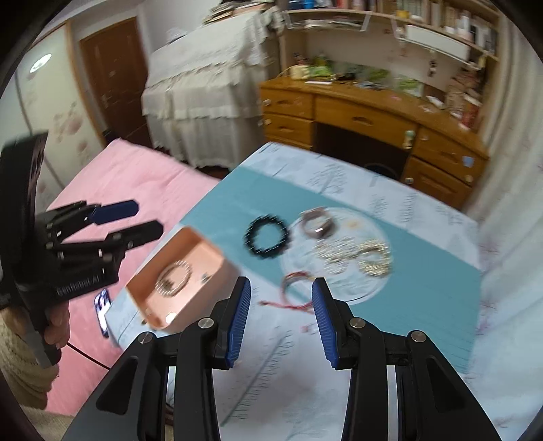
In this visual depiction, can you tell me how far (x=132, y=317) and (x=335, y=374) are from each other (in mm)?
361

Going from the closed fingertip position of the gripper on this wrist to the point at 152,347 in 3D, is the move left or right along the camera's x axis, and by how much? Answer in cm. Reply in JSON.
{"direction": "left", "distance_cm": 4.8}

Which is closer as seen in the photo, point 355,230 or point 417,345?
point 417,345

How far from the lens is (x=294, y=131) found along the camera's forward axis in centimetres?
105.3

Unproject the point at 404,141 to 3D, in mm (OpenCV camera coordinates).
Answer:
(541, -400, 729)

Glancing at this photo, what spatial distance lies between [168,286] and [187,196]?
412 millimetres

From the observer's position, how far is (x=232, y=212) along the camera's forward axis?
0.425 meters

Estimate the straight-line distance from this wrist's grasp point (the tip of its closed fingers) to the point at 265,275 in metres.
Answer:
0.211

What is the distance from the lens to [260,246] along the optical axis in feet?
1.217

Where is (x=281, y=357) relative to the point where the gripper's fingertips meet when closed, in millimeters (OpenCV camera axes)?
(0, 138, 129)

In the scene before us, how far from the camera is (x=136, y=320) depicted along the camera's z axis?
0.292m

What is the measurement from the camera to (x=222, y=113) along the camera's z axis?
3.550ft

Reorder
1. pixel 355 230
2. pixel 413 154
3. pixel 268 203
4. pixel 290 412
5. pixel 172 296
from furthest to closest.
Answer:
pixel 413 154, pixel 268 203, pixel 355 230, pixel 172 296, pixel 290 412

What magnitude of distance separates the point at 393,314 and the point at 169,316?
366 millimetres

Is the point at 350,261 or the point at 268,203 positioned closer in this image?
the point at 350,261

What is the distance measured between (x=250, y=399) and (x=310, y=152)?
0.566 metres

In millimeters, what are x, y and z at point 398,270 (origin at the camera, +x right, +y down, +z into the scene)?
(207, 65, 319)

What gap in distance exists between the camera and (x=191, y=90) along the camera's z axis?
1.064 metres

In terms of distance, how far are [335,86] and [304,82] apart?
15.7cm

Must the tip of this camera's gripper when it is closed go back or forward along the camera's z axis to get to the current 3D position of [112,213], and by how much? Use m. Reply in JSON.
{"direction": "forward", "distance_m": 0.031}

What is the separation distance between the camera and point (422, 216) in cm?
38.3

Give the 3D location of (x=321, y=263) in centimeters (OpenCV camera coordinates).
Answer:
(6.8, 5.0, 34.2)

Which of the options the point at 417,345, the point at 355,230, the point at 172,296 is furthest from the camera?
the point at 355,230

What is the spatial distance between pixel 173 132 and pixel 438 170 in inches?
76.08

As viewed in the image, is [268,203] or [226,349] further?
[268,203]

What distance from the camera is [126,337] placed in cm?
27.1

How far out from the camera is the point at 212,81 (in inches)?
37.84
